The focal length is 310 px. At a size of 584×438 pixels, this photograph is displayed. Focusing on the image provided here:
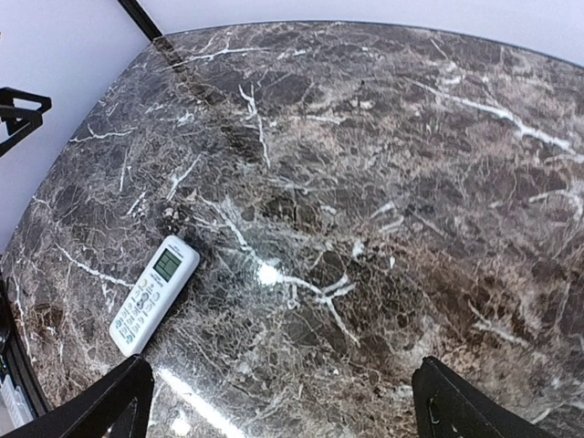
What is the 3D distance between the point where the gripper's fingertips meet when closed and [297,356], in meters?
0.148

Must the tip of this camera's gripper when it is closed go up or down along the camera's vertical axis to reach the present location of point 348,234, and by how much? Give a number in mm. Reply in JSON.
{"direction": "up", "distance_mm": 40}

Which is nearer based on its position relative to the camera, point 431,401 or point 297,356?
point 431,401

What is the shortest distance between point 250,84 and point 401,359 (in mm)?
381

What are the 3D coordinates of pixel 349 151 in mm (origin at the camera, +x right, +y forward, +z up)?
(65, 299, 68)

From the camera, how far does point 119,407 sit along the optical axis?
0.070m

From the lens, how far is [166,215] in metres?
0.353

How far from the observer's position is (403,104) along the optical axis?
0.300 meters

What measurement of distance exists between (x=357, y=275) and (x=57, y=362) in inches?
16.06

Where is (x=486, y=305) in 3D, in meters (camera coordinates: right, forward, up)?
(0.151, 0.193, -0.063)

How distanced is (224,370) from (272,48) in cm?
43.9

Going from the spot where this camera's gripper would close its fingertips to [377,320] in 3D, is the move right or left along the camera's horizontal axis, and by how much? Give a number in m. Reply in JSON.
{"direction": "right", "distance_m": 0.071}

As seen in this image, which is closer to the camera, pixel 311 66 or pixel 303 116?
pixel 303 116

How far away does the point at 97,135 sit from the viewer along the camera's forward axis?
54.2 centimetres

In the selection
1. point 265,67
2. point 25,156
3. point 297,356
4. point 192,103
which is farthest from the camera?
point 25,156

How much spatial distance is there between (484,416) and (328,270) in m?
0.199

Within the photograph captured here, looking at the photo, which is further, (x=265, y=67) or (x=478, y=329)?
(x=265, y=67)

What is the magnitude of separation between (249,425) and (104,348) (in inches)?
7.96

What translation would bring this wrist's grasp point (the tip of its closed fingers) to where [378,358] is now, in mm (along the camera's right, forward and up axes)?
(69, 115, -50)

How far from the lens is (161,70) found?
558 millimetres

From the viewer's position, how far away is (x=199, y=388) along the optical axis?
245 millimetres

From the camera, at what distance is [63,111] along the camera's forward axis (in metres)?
0.599

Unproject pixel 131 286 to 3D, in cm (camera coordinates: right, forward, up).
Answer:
(-17.4, 32.6, -7.7)

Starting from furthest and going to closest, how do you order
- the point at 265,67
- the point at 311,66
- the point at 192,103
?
the point at 192,103, the point at 265,67, the point at 311,66

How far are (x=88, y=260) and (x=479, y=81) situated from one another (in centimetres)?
54.6

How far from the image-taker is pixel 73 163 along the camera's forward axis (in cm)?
53.7

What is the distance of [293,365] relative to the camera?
228 mm
